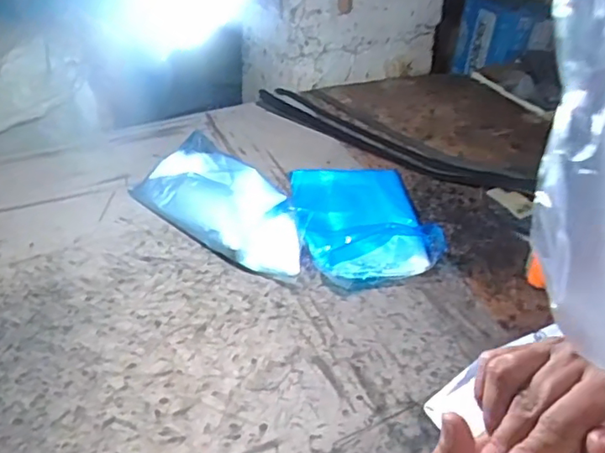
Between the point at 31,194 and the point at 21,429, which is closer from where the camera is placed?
the point at 21,429

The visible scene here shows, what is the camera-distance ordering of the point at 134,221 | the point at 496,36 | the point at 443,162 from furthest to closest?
the point at 496,36, the point at 443,162, the point at 134,221

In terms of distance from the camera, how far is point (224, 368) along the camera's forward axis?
2.793ft

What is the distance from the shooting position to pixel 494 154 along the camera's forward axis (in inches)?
52.77

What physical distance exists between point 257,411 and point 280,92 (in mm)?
970

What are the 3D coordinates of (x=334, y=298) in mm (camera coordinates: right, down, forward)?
(54, 119, 968)

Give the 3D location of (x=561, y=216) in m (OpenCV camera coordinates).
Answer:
(0.098, -0.004, 0.221)

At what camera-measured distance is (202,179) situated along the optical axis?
1.093 metres

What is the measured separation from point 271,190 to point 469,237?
385mm

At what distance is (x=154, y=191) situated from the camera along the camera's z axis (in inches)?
44.49

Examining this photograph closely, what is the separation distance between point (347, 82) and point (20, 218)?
92.6cm

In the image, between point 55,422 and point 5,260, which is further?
point 5,260

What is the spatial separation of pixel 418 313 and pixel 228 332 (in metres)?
0.306

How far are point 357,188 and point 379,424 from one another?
537 millimetres

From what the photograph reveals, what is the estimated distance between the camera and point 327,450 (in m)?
0.748

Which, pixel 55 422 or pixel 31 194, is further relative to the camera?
pixel 31 194

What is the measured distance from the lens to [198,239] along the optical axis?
3.529 ft

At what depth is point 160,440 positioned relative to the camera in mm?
755

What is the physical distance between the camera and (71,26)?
1494 mm

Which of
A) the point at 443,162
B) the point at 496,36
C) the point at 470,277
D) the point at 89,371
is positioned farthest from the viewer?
the point at 496,36

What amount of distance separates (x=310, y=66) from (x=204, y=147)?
489mm

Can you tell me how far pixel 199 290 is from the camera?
97.7 cm

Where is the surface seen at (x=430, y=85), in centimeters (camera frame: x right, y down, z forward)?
(36.1, -39.6, 164.2)
